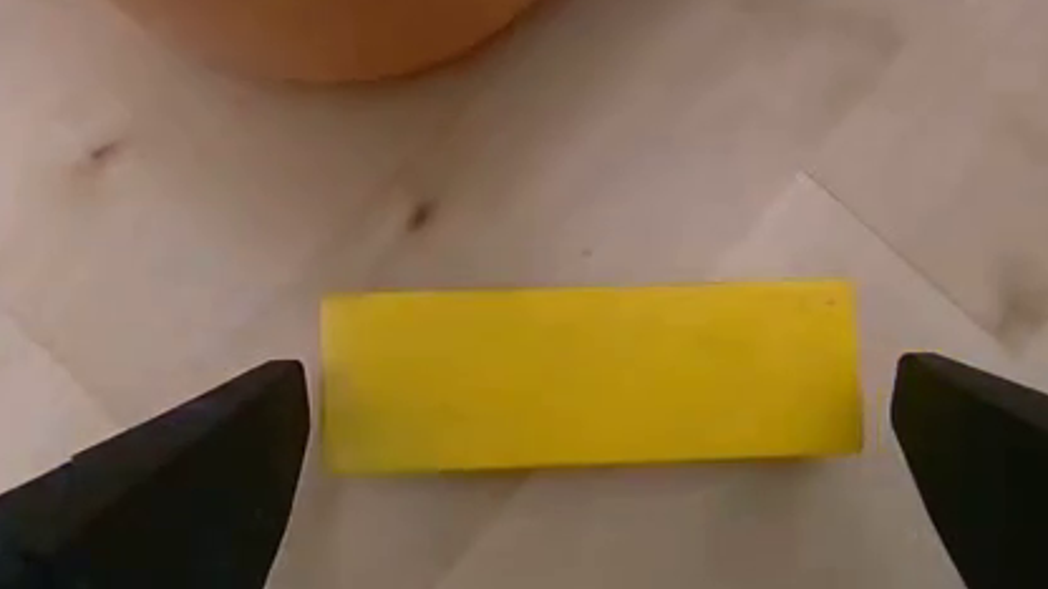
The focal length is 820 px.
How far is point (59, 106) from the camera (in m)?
0.125
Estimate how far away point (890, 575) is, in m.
0.123
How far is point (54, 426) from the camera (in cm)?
11.8
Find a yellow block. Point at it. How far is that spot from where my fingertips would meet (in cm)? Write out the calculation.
Where the fingertips would meet: pixel (596, 407), depth ≈ 11.0 cm
Yellow block: pixel (590, 376), depth ≈ 11.1 cm
Forward = object depth - fingertip depth = 11.1 - 11.0 = 0.1 cm
Right of the fingertips ≈ -0.1 cm
Down from the fingertips ≈ -0.4 cm
Straight-line distance = sqrt(forward^2 + right^2 + down^2) = sqrt(0.1^2 + (-0.1)^2 + (-0.4)^2) = 0.4 cm
